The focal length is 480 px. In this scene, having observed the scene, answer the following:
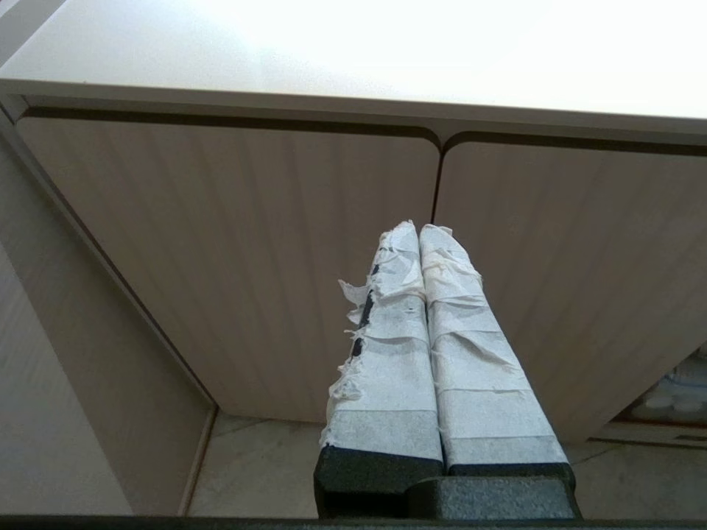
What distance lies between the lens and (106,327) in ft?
2.445

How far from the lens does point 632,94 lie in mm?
408

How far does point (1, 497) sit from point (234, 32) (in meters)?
0.593

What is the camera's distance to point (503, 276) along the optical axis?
0.594 meters

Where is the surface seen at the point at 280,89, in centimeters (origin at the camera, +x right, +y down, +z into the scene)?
(-6.3, -15.2, 42.0)

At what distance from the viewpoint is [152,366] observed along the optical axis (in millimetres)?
895

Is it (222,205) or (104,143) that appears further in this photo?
(222,205)

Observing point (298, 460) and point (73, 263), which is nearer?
point (73, 263)

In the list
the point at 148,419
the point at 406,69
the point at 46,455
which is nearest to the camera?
the point at 406,69

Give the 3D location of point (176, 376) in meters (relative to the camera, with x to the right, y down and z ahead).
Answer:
(-0.361, 0.229, 0.994)

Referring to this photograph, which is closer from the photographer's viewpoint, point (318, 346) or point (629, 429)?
point (318, 346)

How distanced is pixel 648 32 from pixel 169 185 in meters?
0.522

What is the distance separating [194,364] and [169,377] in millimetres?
74

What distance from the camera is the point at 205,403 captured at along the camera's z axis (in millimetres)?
1151

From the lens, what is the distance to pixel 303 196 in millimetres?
517

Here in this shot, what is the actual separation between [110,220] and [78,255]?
0.402 ft

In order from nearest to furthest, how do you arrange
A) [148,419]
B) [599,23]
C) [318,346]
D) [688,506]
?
[599,23] < [318,346] < [148,419] < [688,506]

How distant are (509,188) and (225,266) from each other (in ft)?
1.236

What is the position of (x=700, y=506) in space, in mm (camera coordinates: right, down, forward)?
(793, 554, 1037)

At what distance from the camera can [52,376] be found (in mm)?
644

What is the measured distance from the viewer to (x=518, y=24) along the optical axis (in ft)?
1.572

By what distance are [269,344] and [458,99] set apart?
56.0cm

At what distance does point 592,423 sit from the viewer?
3.195ft
